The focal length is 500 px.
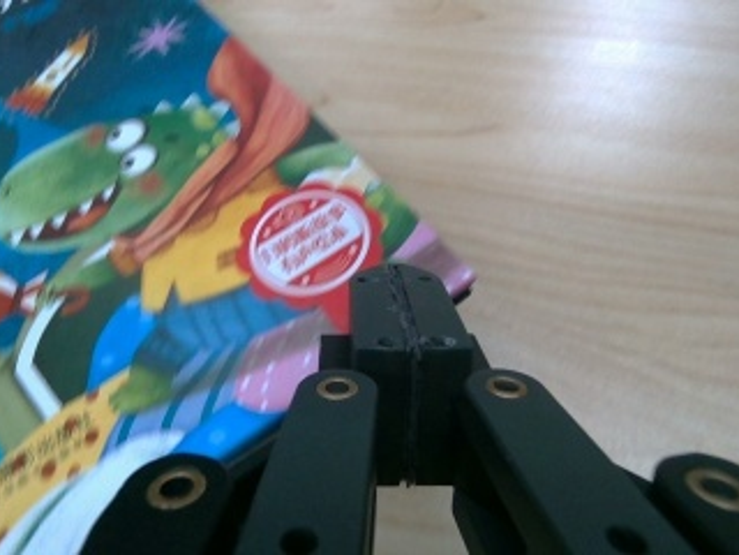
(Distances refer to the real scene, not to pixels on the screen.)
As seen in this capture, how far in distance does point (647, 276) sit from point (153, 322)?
5.19 inches

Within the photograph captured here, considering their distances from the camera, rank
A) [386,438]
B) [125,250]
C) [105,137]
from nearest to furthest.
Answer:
[386,438] → [125,250] → [105,137]

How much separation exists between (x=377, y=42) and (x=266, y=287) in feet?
0.489

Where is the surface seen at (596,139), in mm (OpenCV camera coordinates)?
(77, -47, 173)

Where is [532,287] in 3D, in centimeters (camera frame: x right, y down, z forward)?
(4.7, 0.3, 14.8)

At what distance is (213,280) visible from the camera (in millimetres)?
108

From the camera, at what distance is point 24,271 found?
11.6 centimetres

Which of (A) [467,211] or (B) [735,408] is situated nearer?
(B) [735,408]

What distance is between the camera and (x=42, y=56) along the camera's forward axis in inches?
7.02

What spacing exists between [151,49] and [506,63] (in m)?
0.132

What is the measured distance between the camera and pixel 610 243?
0.152 metres

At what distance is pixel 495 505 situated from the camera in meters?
0.064

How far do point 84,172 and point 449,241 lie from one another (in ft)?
0.360

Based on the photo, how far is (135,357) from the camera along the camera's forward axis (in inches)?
3.86

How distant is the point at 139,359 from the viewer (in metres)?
0.098

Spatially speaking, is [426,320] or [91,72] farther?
[91,72]

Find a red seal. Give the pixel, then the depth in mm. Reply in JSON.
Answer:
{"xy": [308, 246], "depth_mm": 112}

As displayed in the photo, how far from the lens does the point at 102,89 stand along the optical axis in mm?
165
